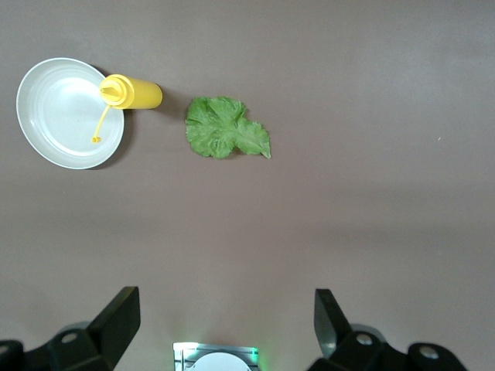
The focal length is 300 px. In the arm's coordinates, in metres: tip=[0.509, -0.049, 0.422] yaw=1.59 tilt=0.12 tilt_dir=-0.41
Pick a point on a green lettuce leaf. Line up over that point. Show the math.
Green lettuce leaf: at (227, 127)
Spot straight below the gripper: (252, 168)
Offset right in the image ≈ -0.047 m
Offset up in the image ≈ 0.078 m
Image right, in the arm's axes = (cos(yaw), sin(yaw)) = (cos(1.59), sin(1.59)) = (-0.019, 1.000)
Image up, in the arm's axes = (-sin(yaw), cos(yaw)) = (-1.000, -0.019)
Move = offset right × image right + offset up × image up = -0.047 × (-0.019, 1.000) + 0.078 × (-1.000, -0.019) = (-0.077, -0.048) m
New position = tip + move = (0.509, -0.049) + (-0.077, -0.048) = (0.432, -0.097) m
Distance to move = √((-0.077)² + (-0.048)²) = 0.091 m
Lined up before the move (within 0.02 m)? 0.091 ≥ 0.02, so no
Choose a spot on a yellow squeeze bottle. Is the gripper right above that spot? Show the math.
Yellow squeeze bottle: at (136, 93)
Spot straight below the gripper: (252, 168)
Offset right in the image ≈ -0.163 m
Offset up in the image ≈ 0.132 m
Image right, in the arm's axes = (cos(yaw), sin(yaw)) = (cos(1.59), sin(1.59)) = (-0.019, 1.000)
Image up, in the arm's axes = (-sin(yaw), cos(yaw)) = (-1.000, -0.019)
Move = offset right × image right + offset up × image up = -0.163 × (-0.019, 1.000) + 0.132 × (-1.000, -0.019) = (-0.129, -0.166) m
New position = tip + move = (0.509, -0.049) + (-0.129, -0.166) = (0.380, -0.215) m
Distance to move = √((-0.129)² + (-0.166)²) = 0.210 m
Lined up (within 0.02 m)? 0.210 ≥ 0.02, so no
